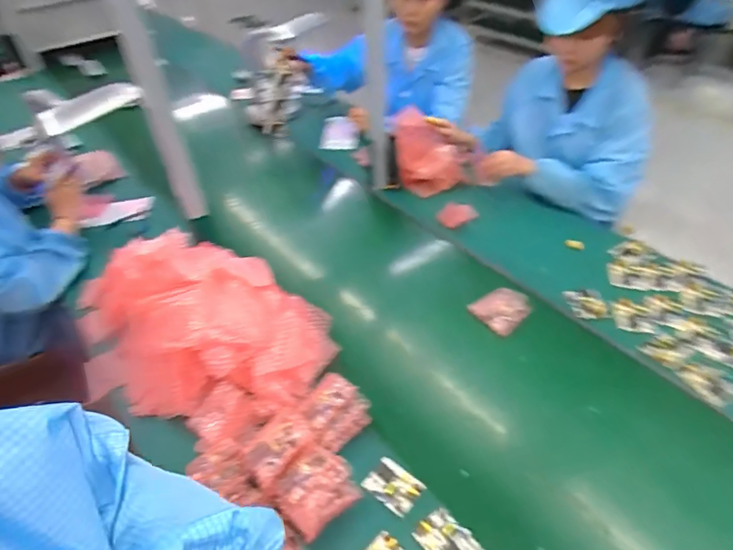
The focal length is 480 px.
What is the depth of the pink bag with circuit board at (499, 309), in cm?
106.0
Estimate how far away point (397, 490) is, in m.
0.769
